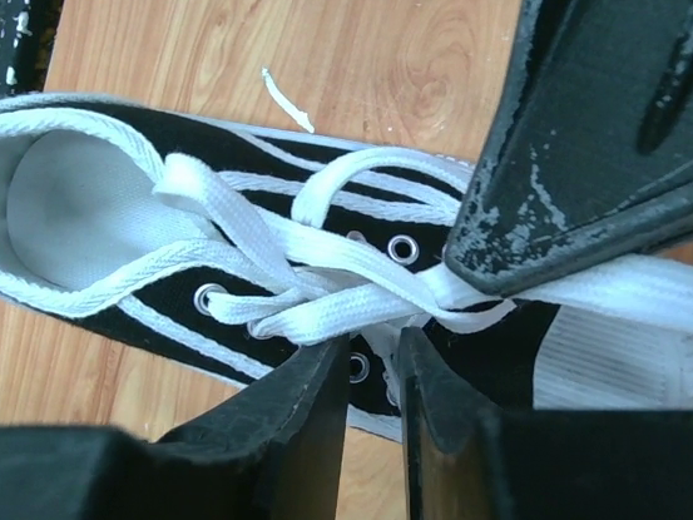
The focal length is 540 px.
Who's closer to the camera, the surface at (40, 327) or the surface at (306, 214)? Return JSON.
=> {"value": "surface at (306, 214)"}
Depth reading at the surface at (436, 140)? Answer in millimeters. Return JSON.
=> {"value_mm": 199}
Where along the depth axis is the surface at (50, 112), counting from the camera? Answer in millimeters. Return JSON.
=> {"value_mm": 150}
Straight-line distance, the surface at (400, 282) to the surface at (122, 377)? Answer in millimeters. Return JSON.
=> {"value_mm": 166}
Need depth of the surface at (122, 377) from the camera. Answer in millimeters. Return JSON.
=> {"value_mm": 231}
